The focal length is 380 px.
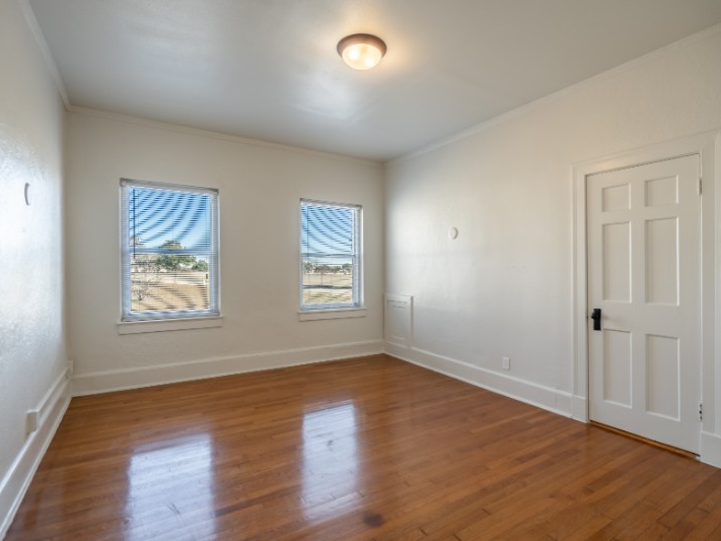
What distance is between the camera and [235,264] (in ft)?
15.9

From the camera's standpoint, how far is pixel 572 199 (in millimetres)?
3442

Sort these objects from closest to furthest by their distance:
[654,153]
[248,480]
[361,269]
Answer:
[248,480], [654,153], [361,269]

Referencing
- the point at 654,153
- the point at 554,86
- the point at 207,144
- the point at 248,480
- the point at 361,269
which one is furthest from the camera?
the point at 361,269

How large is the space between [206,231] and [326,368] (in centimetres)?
233

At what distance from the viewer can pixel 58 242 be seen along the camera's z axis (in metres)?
3.50

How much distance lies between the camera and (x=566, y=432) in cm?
312

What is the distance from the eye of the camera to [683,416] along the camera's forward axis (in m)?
2.75

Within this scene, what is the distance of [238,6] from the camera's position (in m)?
2.41

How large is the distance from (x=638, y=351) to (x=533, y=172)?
1.88 meters

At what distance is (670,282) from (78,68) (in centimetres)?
502

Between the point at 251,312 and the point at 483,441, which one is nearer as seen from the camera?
the point at 483,441

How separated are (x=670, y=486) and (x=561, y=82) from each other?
3.19m

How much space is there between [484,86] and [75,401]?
16.4ft

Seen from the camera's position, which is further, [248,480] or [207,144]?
[207,144]

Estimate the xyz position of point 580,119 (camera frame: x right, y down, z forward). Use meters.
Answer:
(1.97, -1.36, 3.39)

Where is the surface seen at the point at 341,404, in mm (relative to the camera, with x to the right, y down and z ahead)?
(-190, 1327, 3763)

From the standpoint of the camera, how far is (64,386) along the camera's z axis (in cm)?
357

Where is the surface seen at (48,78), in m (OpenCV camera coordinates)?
(-2.55, -1.56, 3.11)

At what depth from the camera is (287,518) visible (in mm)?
2044

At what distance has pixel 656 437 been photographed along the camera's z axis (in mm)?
2897

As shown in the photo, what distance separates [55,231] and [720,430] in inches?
212

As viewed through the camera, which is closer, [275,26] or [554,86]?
[275,26]
